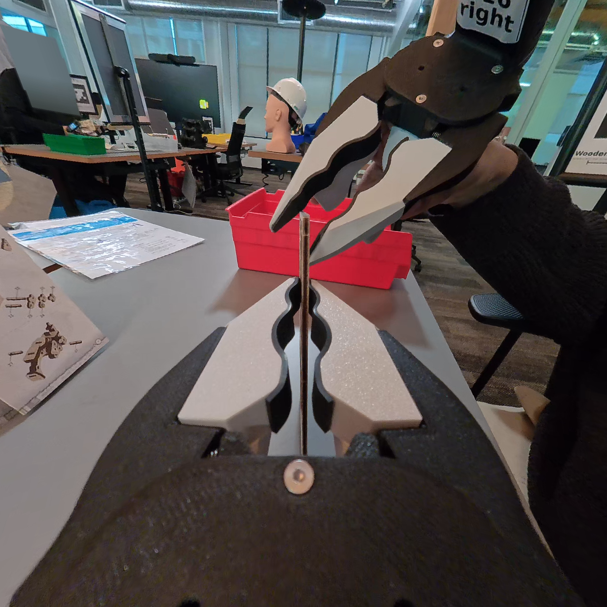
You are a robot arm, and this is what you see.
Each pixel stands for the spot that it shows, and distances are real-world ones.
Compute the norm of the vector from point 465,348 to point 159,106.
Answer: 640 cm
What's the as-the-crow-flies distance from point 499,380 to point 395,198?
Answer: 150 cm
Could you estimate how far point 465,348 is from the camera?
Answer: 144 cm
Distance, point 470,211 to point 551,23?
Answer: 575 cm
